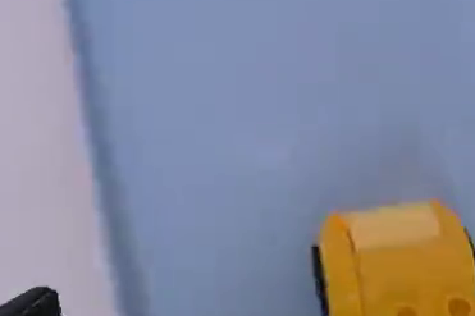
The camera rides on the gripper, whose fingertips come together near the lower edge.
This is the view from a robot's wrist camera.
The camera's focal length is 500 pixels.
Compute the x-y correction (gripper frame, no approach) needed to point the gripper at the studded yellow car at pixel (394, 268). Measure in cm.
right 2.8, down 3.2

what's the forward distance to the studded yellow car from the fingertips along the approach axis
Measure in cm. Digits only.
4.9

